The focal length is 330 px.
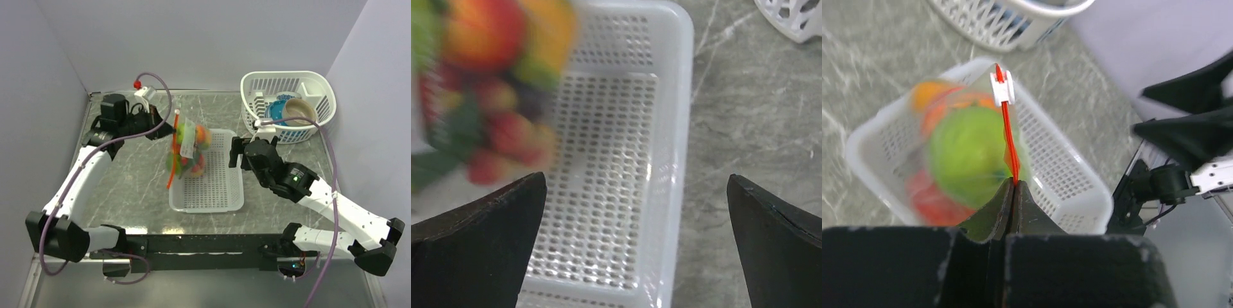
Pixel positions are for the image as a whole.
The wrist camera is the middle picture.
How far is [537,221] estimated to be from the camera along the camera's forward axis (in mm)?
144

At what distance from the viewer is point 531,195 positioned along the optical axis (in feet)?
0.446

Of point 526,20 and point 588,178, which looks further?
point 588,178

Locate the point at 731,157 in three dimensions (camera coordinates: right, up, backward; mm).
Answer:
(137, -5, -385)

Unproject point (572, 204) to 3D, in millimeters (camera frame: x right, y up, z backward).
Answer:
(-54, -61, -417)

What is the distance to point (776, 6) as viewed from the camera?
1.209 ft

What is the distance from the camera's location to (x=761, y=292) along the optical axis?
10.4 centimetres

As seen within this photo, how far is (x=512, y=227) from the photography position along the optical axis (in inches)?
4.71

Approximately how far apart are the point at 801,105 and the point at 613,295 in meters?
0.314

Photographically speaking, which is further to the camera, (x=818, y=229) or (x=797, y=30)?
(x=797, y=30)

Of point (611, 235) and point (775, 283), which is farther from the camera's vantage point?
point (611, 235)

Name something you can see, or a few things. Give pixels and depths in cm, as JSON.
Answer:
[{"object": "tray", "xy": [623, 153], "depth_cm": 41.3}, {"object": "bag", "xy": [480, 68], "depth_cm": 26.1}]

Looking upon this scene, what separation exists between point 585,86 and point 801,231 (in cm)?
38.9

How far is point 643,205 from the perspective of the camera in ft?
1.290

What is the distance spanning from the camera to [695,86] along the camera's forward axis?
41.1 cm

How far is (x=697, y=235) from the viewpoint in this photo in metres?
0.377

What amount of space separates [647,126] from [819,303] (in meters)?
0.349
